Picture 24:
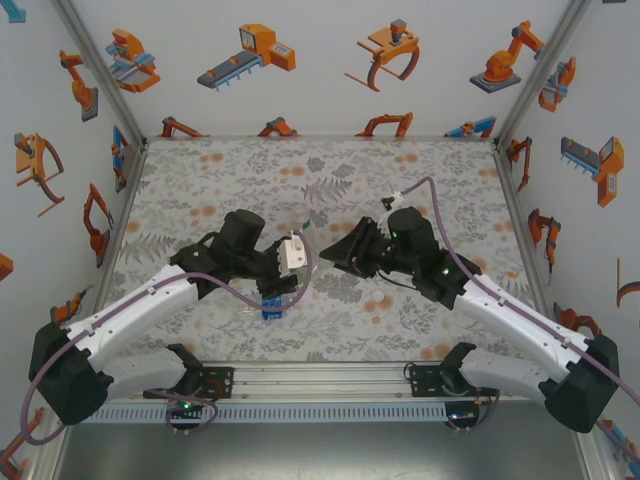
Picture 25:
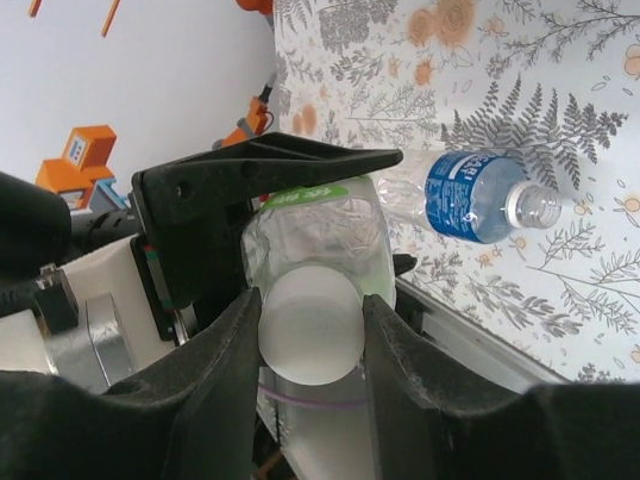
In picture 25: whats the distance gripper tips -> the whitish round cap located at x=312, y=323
About 1.3 centimetres.
